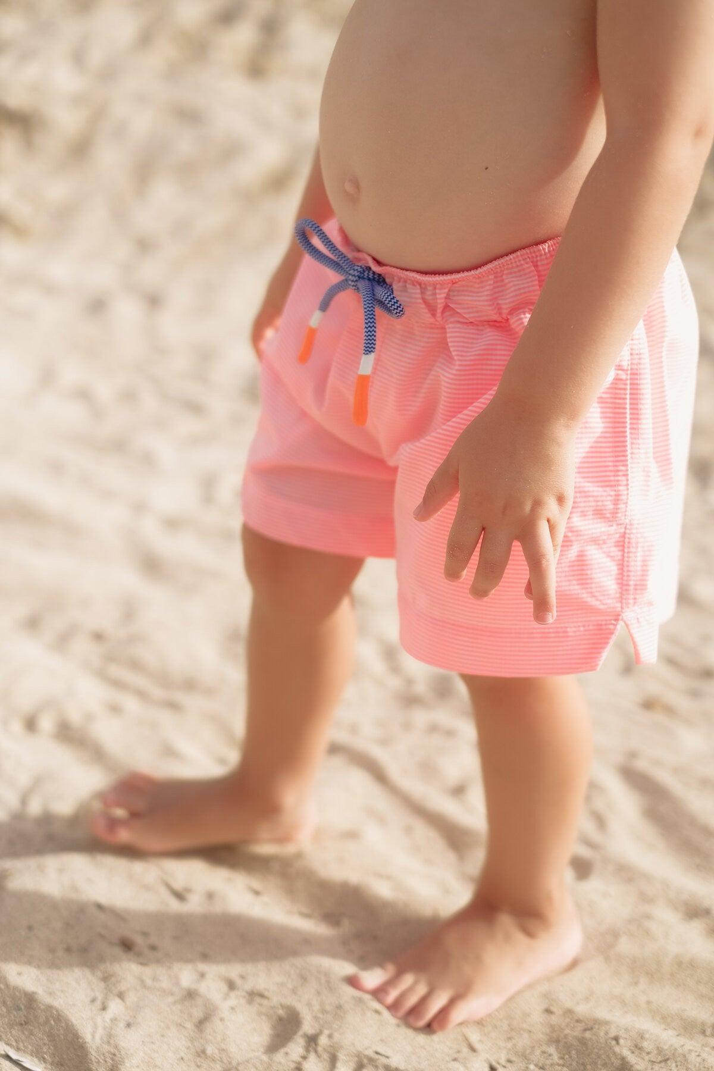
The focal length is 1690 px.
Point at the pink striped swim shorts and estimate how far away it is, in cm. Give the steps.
Pixel: (422, 426)
Edges: (265, 346), (679, 561)
Size in pixels = sqrt((679 - 265)**2 + (561 - 346)**2) = 466 px
Real size ~ 25.5 cm
Depth = focal length * real size / size in pixels = 1690 * 25.5 / 466 = 92.5 cm
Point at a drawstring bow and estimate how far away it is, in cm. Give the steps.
Pixel: (368, 296)
Edges: (313, 221), (366, 420)
Size in pixels = sqrt((366 - 313)**2 + (420 - 221)**2) = 206 px
Real size ~ 11.5 cm
Depth = focal length * real size / size in pixels = 1690 * 11.5 / 206 = 94.3 cm
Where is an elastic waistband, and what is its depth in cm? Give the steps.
Pixel: (469, 285)
Edges: (325, 231), (542, 287)
Size in pixels = sqrt((542 - 325)**2 + (287 - 231)**2) = 224 px
Real size ~ 12.0 cm
Depth = focal length * real size / size in pixels = 1690 * 12.0 / 224 = 90.5 cm
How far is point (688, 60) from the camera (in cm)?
80.1
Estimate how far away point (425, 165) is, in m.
0.890
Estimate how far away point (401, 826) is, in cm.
122.1
